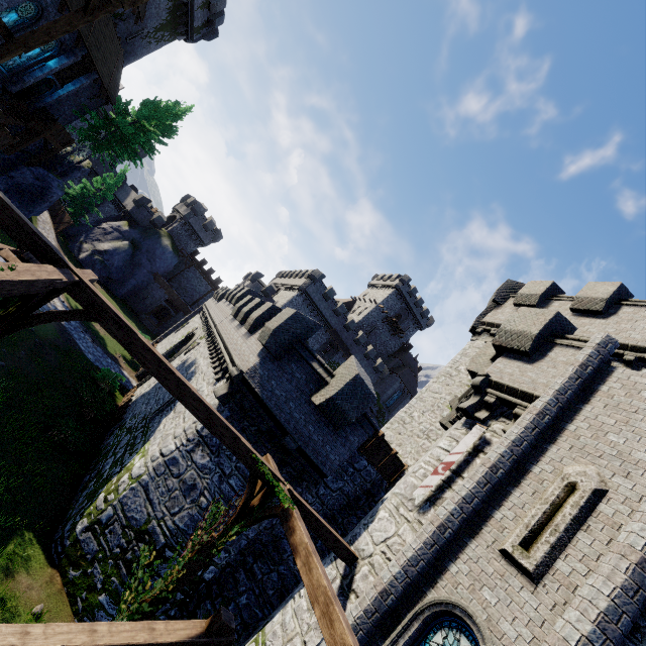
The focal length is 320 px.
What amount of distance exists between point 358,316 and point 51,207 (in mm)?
45501

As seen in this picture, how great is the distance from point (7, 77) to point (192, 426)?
26.6m

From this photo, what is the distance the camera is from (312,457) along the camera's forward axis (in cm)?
1138

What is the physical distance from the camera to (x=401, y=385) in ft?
183

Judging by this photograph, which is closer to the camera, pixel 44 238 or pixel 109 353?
pixel 44 238

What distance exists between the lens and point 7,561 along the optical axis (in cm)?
950

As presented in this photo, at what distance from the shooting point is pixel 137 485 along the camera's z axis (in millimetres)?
11461

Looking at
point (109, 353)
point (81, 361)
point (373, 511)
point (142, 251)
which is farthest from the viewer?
point (142, 251)

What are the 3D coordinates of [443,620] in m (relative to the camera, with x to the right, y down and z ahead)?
(2.58, 6.36, 6.91)

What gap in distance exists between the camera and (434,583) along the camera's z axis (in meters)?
7.33

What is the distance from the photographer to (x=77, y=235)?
42.6 m

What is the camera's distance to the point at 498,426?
9.59m

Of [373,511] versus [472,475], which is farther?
[373,511]

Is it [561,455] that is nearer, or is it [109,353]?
[561,455]

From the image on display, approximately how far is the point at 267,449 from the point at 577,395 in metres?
9.68

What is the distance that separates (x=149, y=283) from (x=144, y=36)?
27655 mm

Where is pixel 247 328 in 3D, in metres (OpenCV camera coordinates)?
(-3.72, 0.27, 15.98)

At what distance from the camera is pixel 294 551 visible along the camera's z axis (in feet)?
19.0

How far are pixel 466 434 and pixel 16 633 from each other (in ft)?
34.3

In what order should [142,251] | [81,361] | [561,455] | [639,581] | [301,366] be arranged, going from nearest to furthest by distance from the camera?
[639,581]
[561,455]
[301,366]
[81,361]
[142,251]

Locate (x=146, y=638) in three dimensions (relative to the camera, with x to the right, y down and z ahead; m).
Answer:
(-2.97, 5.31, 5.44)

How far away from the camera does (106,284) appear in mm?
41969

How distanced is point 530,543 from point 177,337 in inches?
1351
